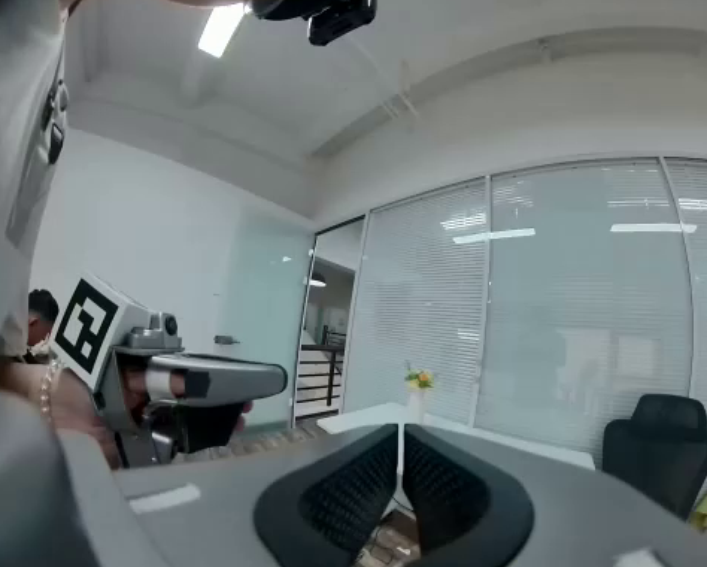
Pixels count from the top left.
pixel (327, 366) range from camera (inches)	119
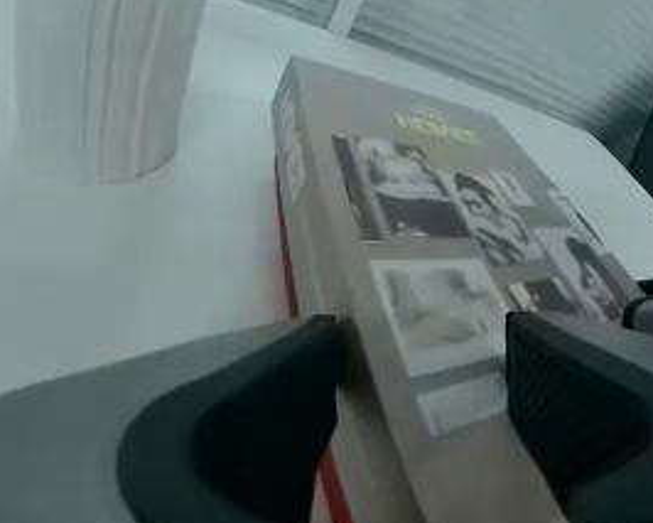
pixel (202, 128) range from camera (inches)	10
